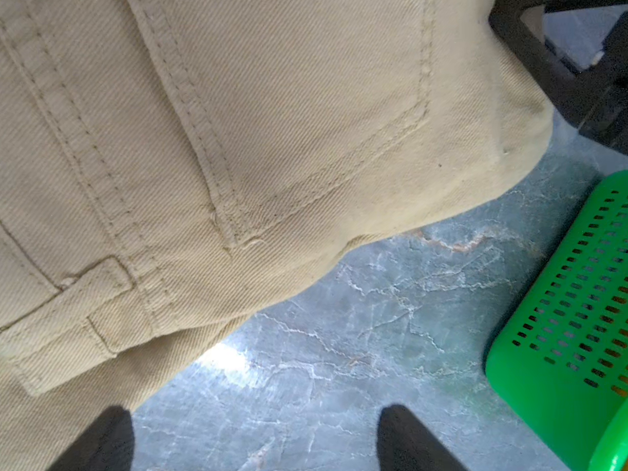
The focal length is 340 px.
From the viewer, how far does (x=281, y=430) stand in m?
0.22

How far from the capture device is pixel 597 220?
317 mm

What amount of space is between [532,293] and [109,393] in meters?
0.32

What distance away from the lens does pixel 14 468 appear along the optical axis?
119 millimetres

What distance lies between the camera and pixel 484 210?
271 millimetres

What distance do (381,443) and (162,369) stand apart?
92 millimetres

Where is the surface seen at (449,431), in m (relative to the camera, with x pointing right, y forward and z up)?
(0.113, 0.335, -0.160)

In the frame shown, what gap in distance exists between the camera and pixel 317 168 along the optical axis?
0.14m

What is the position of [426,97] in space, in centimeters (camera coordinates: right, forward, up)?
(4.8, 16.7, 5.8)

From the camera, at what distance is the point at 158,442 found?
175 millimetres

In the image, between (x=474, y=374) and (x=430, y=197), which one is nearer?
(x=430, y=197)

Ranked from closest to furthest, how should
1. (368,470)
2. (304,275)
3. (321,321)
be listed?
1. (304,275)
2. (321,321)
3. (368,470)

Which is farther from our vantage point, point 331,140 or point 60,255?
point 331,140

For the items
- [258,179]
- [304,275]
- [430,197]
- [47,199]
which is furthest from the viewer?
[430,197]

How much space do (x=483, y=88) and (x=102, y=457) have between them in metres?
0.21

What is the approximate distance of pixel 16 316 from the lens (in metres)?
0.10

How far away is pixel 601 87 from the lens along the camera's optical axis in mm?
159

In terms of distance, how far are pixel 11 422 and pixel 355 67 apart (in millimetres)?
190

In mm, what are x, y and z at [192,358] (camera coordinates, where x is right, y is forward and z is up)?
(-56, 151, -53)

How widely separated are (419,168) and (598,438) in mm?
197

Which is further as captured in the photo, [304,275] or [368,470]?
[368,470]

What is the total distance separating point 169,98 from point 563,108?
0.17m

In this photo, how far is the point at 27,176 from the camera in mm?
95
